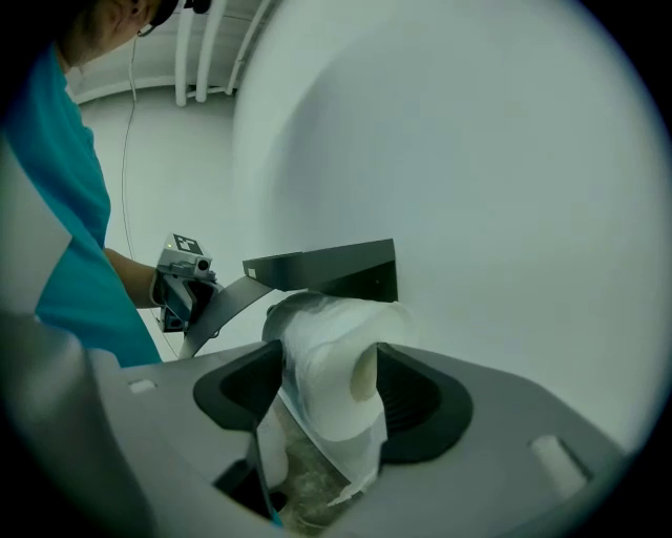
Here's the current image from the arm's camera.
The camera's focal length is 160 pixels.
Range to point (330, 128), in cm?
approx. 17.9 cm
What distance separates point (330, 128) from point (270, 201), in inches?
approx. 10.4 in
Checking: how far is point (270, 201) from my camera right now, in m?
approx. 0.385 m
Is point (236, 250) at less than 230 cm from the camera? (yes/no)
yes
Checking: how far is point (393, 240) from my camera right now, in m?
approx. 0.149 m
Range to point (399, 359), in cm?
approx. 6.2 cm
